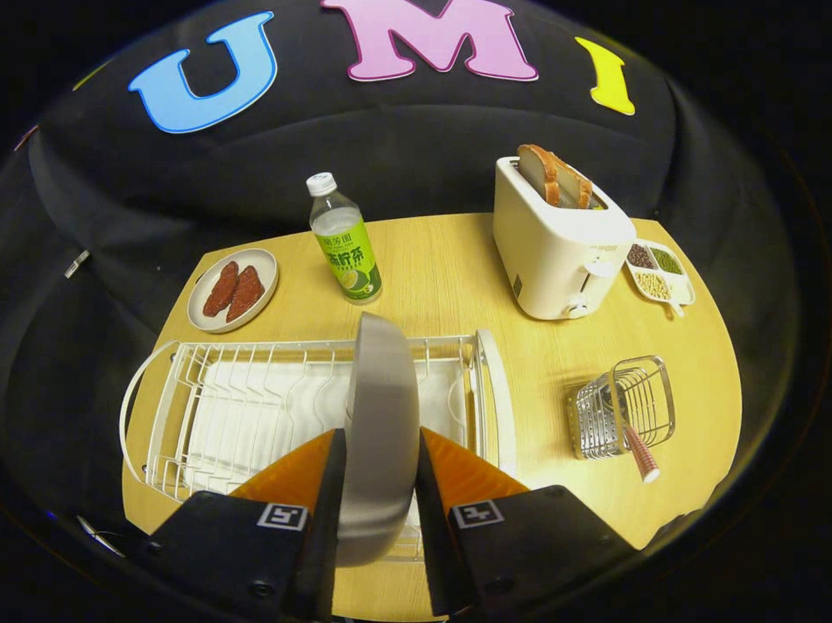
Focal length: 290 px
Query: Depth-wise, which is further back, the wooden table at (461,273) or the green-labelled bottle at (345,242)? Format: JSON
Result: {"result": "wooden table"}
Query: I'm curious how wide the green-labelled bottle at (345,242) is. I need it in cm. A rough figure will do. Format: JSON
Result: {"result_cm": 6}
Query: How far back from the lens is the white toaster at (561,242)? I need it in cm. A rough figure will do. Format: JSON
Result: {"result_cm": 22}
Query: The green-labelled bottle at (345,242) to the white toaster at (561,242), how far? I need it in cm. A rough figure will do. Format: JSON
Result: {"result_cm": 22}
